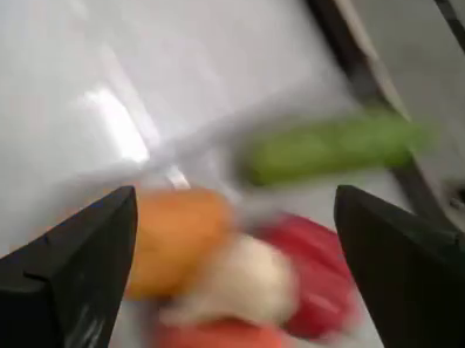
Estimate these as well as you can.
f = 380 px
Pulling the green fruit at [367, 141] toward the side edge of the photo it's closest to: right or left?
Right
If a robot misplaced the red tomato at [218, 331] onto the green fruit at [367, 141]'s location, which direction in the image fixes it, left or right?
Left
